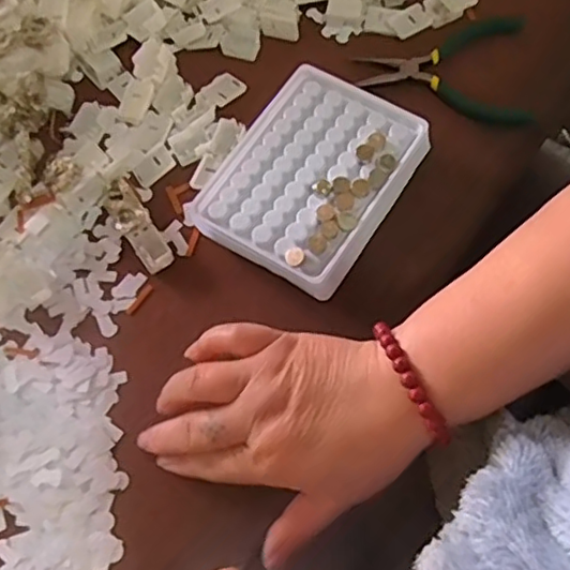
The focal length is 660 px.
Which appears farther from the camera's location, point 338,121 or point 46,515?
point 338,121

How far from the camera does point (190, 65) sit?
1.570 feet

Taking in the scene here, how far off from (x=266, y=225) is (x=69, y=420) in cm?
15.8

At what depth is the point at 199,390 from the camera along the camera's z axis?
0.330 m

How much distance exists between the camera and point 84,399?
38.4cm

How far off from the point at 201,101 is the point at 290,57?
2.90 inches

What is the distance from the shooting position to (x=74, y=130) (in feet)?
1.505

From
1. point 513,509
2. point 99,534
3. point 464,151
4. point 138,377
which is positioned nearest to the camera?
point 513,509

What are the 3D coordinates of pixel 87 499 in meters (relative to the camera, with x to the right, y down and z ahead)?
(-0.106, 0.116, 0.360)

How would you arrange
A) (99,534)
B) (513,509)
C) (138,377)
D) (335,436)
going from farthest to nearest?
(138,377)
(99,534)
(335,436)
(513,509)

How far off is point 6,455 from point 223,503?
122mm

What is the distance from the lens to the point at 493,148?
0.432 meters

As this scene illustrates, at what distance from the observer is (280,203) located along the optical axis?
0.397m

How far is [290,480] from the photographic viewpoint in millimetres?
319

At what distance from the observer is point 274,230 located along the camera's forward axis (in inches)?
15.37

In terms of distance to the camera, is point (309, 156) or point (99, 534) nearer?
point (99, 534)

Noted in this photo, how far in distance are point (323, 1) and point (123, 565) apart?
0.395 meters

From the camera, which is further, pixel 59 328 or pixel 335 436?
pixel 59 328

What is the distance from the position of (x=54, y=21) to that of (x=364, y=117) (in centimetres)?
22.3

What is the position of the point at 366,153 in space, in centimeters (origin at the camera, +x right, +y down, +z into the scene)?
(5.0, -8.1, 40.4)

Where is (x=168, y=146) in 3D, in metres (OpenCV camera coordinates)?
(-0.077, -0.092, 0.443)

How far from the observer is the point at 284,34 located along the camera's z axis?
482mm

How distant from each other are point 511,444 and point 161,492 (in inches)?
7.43
